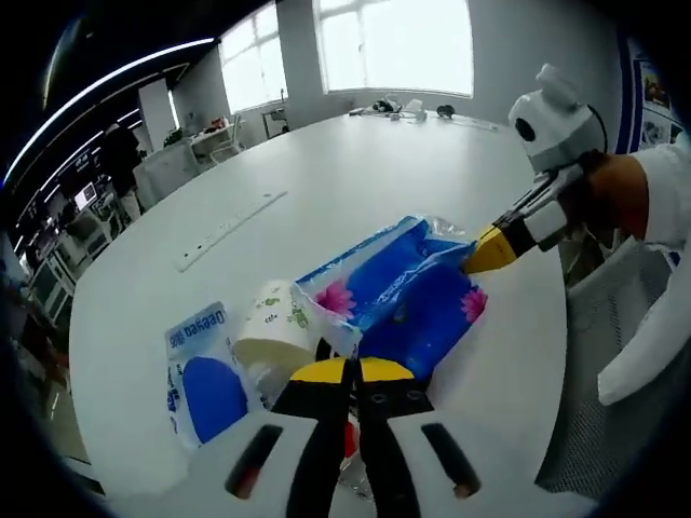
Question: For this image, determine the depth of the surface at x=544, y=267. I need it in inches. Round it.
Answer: approx. 10 inches

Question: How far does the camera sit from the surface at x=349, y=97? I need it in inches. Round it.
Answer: approx. 87 inches

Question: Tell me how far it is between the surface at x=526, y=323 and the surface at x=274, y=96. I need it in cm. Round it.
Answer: approx. 387 centimetres

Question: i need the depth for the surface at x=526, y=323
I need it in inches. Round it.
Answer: approx. 8 inches

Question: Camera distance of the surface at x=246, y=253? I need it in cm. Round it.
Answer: approx. 34 centimetres

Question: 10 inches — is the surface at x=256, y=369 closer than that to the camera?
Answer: yes

